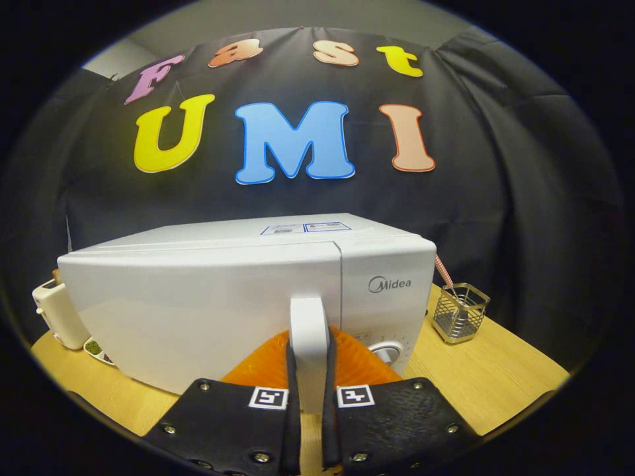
The camera's distance to the spot at pixel x=360, y=254 comes out to 129 mm.
Between the spot at pixel x=283, y=112 and the spot at pixel x=254, y=274, the object deeper in the scene is the spot at pixel x=283, y=112.
From where the picture was taken, the spot at pixel x=354, y=185 is about 571 mm away.
Going straight from the spot at pixel x=283, y=112 to the spot at pixel x=213, y=103 covers 238 mm.
In camera coordinates, the spot at pixel x=143, y=214 has a depth of 514 mm.
The segment joining the spot at pixel x=360, y=254 and the spot at pixel x=354, y=185 has a length of 481 mm.
Taking depth into account, the spot at pixel x=254, y=274 and the spot at pixel x=471, y=196 are 714 mm apart.
